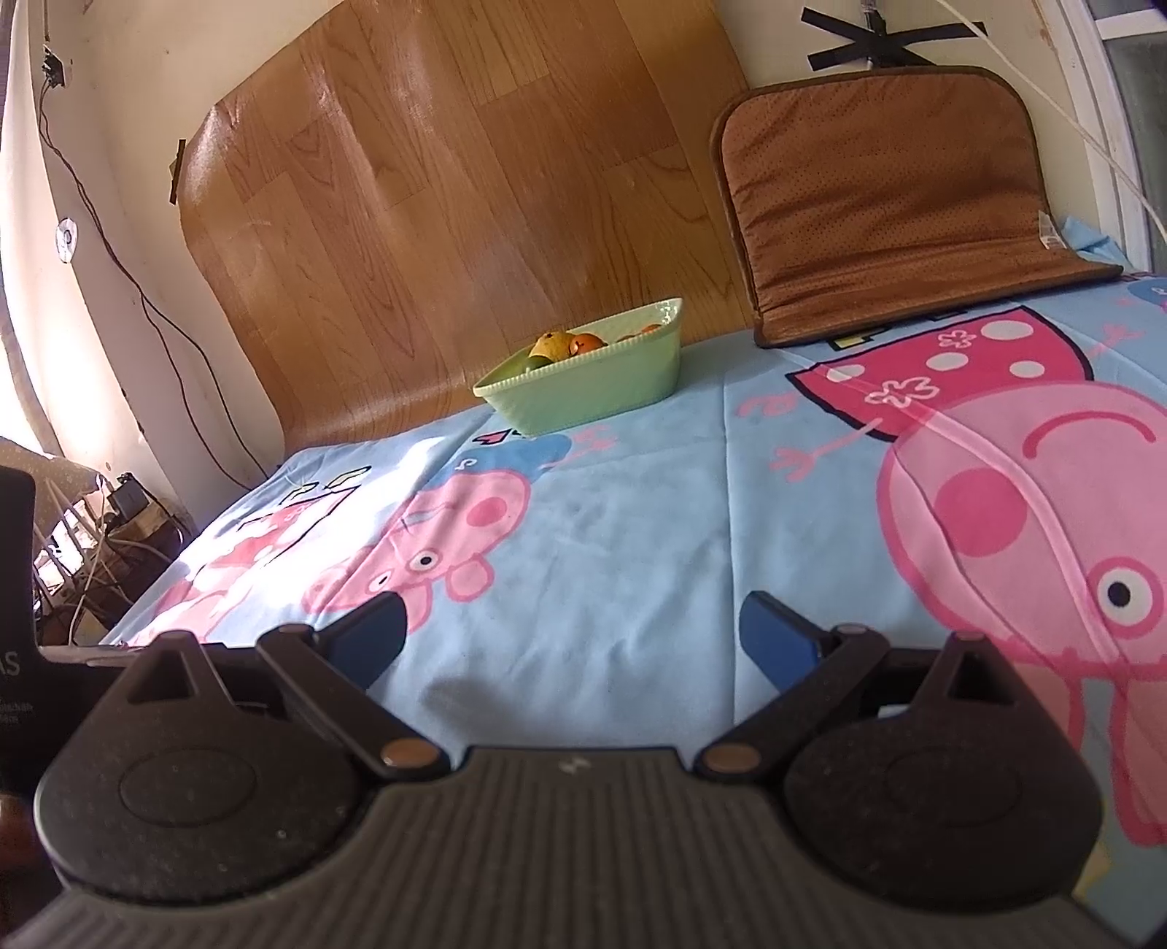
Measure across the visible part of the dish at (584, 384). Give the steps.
Real size ≈ 15.7 cm
Edges: (485, 400), (681, 346)
Size in pixels = √((681 - 485)² + (400 - 346)²) = 203 px
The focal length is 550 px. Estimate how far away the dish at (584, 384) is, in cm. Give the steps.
Distance from the camera = focal length × real size / size in pixels = 550 × 15.7 / 203 = 42.5 cm
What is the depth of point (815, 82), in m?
0.39
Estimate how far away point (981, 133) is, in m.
0.36
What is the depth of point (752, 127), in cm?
43.1
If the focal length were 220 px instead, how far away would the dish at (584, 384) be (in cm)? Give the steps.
Distance from the camera = focal length × real size / size in pixels = 220 × 15.7 / 203 = 17.0 cm
